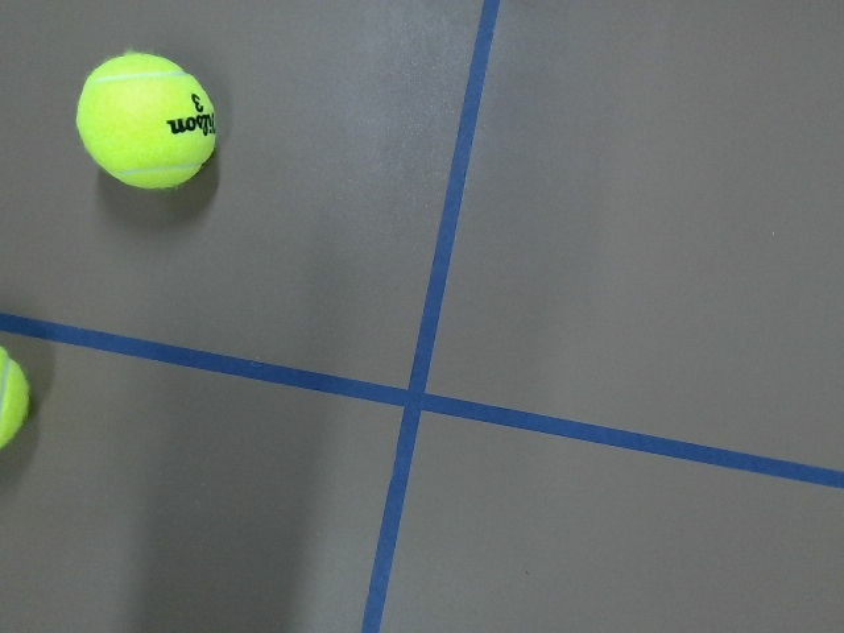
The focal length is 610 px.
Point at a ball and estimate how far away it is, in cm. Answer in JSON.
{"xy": [145, 115], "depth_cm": 29.9}
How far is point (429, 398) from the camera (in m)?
0.36
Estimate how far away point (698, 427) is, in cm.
36.7
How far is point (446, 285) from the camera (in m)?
0.36
